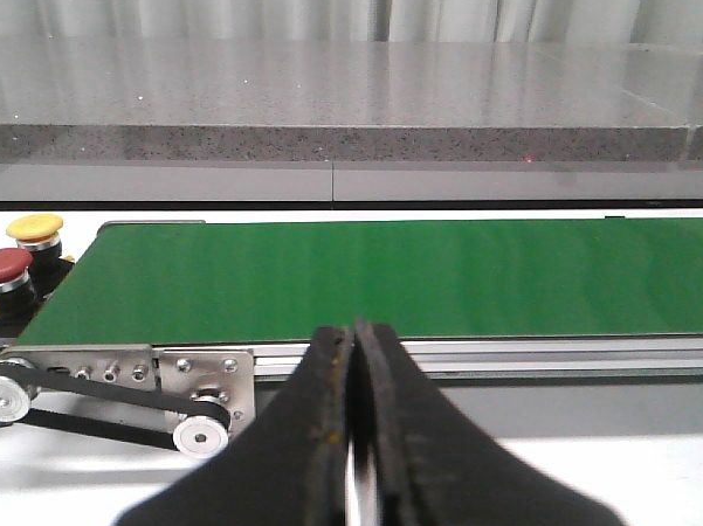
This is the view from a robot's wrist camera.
Depth of the green belt located at (372,276) from the viewer? Use a full sentence. Measured from the camera, the green belt located at (372,276) is 370 mm away.
How far off is the red button located at (4,267) from the yellow button located at (34,226)? Use a full sentence. The 3D distance between the yellow button located at (34,226) and the red button located at (4,267) comes to 62 mm.
Depth of the yellow button located at (34,226) from the viewer? Use a full sentence. The image puts the yellow button located at (34,226) at a depth of 418 mm.
How far is it from the spot at pixel (273,206) over to the green belt located at (372,276)? Use a full sentence. The spot at pixel (273,206) and the green belt located at (372,276) sit about 291 mm from each other.
Tell me the distance from the viewpoint to the red button located at (4,267). Use a full sentence. From the lens, the red button located at (4,267) is about 365 mm away.
